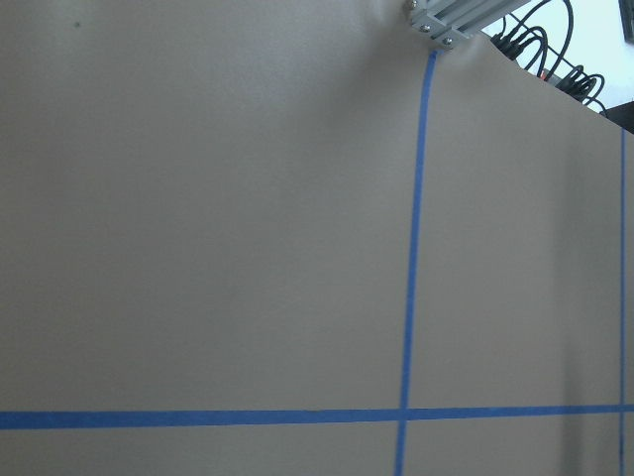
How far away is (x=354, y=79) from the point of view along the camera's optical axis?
412mm

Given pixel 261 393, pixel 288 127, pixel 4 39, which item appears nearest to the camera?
pixel 4 39

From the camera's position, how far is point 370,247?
0.407 m

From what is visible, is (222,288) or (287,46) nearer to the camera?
(222,288)

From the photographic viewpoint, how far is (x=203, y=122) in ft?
1.100

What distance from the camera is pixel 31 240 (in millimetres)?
273

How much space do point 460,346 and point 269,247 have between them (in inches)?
8.96

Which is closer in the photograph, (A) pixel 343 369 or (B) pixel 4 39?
(B) pixel 4 39

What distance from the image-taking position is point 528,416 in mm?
501

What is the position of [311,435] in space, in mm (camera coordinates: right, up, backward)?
(-4, -153, -360)

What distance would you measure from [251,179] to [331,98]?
0.109 metres

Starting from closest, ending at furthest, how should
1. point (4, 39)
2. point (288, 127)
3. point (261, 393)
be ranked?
1. point (4, 39)
2. point (261, 393)
3. point (288, 127)

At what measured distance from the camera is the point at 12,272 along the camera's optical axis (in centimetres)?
26.7

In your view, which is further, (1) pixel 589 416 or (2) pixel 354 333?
(1) pixel 589 416

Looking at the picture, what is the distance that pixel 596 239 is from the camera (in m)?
0.608

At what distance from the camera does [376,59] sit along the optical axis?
1.406ft

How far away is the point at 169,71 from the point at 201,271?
0.143 meters

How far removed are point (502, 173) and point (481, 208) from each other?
0.188 ft

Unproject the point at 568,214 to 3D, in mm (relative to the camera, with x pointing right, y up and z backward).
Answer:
(315, 32, -576)

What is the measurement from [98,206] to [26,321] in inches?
3.14

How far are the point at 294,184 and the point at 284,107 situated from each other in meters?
0.063

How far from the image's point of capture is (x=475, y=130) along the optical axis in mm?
495

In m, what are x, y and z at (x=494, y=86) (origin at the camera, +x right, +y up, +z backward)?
(0.201, 0.173, -0.519)
